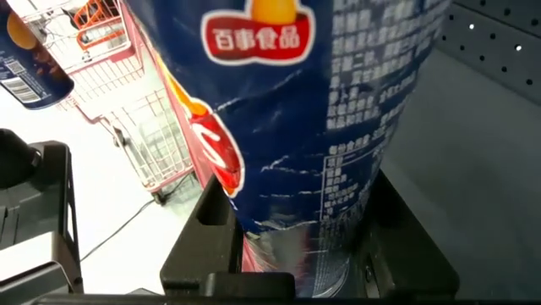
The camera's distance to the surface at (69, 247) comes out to 16.0 inches.
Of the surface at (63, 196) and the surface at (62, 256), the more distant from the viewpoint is the surface at (63, 196).
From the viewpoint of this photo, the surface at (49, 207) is 16.9 inches away.
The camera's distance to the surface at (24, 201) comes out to 17.2 inches.
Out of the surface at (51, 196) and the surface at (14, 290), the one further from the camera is the surface at (51, 196).
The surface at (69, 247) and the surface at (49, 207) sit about 3.0 inches from each other.
